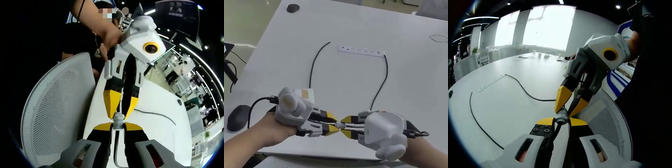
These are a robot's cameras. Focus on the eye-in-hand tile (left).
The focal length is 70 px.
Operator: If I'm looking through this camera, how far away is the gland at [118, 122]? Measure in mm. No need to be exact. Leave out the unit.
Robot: 110
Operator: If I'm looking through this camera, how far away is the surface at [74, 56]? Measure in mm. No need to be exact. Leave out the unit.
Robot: 202
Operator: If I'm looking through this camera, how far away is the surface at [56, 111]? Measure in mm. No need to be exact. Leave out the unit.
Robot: 151
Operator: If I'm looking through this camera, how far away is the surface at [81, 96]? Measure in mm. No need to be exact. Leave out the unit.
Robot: 268
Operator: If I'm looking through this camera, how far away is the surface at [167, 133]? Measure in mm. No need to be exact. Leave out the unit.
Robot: 326
